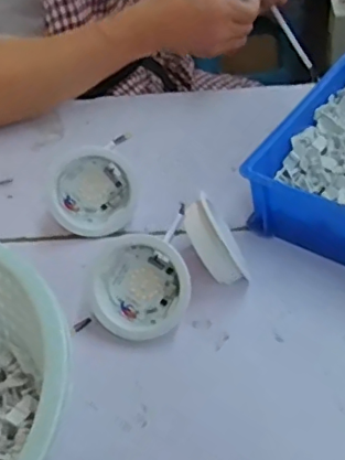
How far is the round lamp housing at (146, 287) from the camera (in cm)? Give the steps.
Opposite edges: (139, 234), (139, 341)
Actual size ≈ 7.6 cm
Size in the image = 341 - 234 = 107 px
Focal length ≈ 620 px
Distance = focal length * actual size / size in the image = 620 * 7.6 / 107 = 44.0 cm
